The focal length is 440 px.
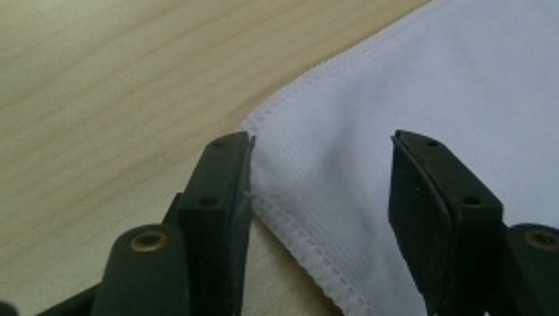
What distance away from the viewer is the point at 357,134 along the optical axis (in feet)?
0.456

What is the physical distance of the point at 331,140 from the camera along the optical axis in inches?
5.13

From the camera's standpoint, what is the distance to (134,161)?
12.2 centimetres

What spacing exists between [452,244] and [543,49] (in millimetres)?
153

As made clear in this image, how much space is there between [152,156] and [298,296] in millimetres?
55

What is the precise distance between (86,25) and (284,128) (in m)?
0.074

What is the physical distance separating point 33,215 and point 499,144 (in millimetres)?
153

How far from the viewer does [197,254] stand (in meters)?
0.076

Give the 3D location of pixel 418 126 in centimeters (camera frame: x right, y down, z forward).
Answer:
(4.9, -1.1, 15.4)

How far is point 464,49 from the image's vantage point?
17.6cm

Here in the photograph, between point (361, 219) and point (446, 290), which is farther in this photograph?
point (361, 219)

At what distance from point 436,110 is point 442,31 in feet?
0.124

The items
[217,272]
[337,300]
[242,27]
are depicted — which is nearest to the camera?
[217,272]

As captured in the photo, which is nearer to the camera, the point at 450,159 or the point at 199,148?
the point at 450,159

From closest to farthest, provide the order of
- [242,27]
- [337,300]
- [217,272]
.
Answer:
[217,272], [337,300], [242,27]

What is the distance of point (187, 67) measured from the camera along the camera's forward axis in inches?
5.53

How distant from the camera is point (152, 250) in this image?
0.224ft

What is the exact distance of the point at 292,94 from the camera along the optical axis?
135 mm

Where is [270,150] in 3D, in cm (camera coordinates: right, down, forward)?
(-0.2, -0.2, 11.9)

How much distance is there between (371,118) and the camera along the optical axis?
5.75 inches

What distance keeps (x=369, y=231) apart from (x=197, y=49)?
8.0 centimetres

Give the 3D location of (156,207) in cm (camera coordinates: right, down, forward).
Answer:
(-3.3, 1.3, 11.7)

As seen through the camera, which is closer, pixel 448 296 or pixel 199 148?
pixel 448 296
